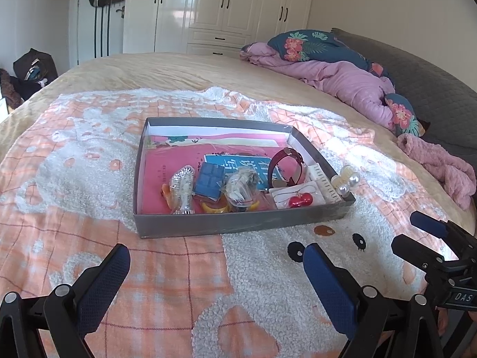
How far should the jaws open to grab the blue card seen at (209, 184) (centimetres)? 3.1cm
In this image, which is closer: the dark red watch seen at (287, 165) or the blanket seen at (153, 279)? the blanket
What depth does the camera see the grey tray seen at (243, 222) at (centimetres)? 23.3cm
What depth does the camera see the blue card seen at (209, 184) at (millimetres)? 243mm
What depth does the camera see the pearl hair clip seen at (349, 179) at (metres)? 0.265m
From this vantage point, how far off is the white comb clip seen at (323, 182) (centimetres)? 28.4cm
